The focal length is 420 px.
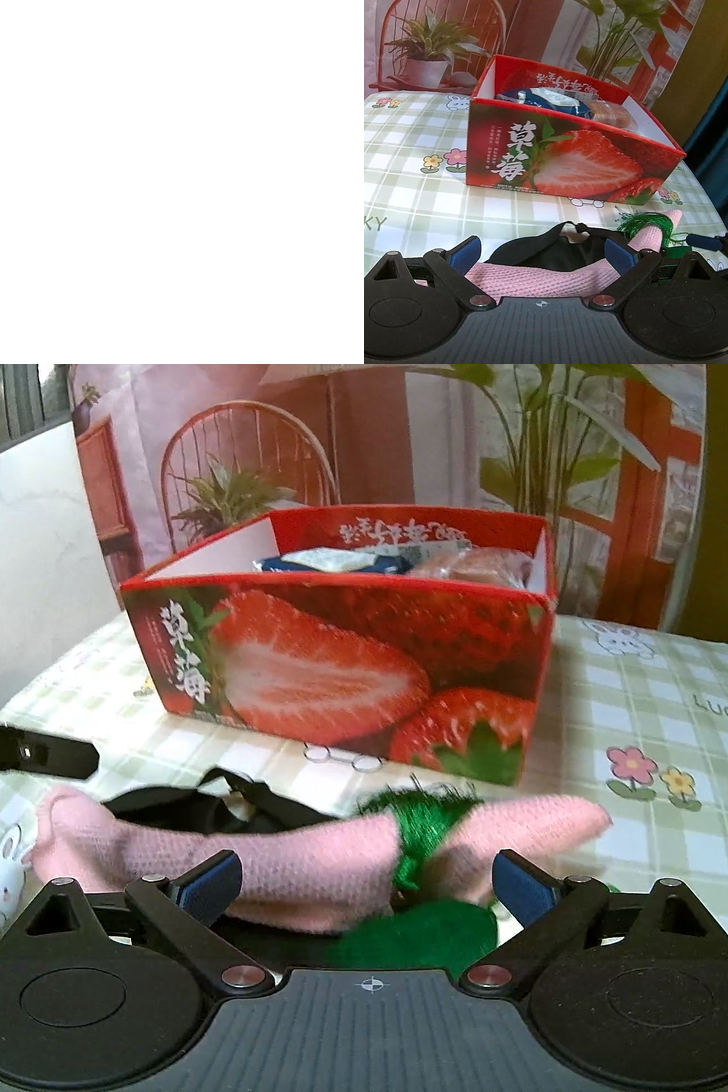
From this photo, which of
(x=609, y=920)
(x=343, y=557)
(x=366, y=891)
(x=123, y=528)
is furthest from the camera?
(x=123, y=528)

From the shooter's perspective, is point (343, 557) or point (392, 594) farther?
point (343, 557)

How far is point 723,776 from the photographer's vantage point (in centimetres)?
24.0

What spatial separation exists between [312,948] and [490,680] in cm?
16.7

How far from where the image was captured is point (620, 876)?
0.649 feet

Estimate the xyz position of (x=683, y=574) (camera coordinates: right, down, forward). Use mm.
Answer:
(432, -219, 420)

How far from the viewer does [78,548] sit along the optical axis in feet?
3.04

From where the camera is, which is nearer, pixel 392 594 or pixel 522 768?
pixel 392 594

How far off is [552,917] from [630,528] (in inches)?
22.36

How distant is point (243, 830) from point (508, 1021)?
23.1cm

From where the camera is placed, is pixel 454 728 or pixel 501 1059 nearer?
pixel 501 1059

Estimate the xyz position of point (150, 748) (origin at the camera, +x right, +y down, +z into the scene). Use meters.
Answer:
(-0.184, 0.015, 0.329)

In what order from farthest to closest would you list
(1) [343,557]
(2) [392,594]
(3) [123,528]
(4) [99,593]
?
(4) [99,593], (3) [123,528], (1) [343,557], (2) [392,594]

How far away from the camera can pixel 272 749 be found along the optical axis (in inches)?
12.26

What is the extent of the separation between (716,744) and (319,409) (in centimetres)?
64.0

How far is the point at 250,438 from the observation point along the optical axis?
0.54 m

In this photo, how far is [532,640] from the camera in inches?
7.52

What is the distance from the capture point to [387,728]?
0.27 m

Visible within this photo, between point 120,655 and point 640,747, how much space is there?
59.4 cm

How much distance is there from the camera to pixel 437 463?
49.4cm

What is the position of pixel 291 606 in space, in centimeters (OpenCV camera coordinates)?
(-4.2, -7.1, 23.5)

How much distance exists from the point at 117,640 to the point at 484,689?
1.789ft

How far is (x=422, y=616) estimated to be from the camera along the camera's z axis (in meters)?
0.21
